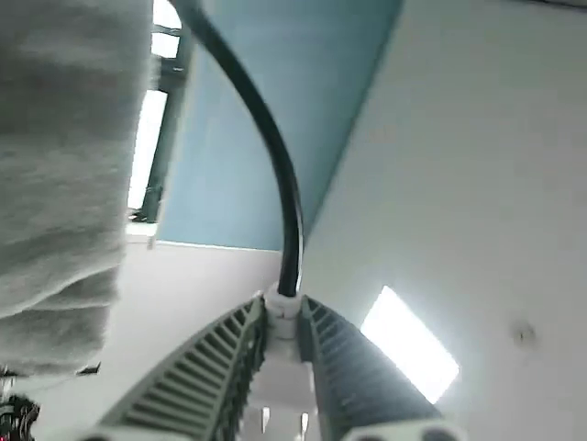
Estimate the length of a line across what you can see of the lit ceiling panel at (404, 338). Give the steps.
Actual span ~ 25.0 cm
Endpoints: (372, 305), (451, 385)
Apparent span = sqrt((451 - 372)**2 + (385 - 305)**2) = 112 px
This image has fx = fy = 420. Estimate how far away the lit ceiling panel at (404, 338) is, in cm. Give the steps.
Distance from the camera = focal length * actual span / apparent span = 420 * 25.0 / 112 = 93.8 cm
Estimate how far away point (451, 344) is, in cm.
77.4
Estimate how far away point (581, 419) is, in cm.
57.5
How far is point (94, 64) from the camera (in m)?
0.24
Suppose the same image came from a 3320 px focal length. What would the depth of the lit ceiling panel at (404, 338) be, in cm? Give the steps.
Distance from the camera = focal length * actual span / apparent span = 3320 * 25.0 / 112 = 741.1 cm
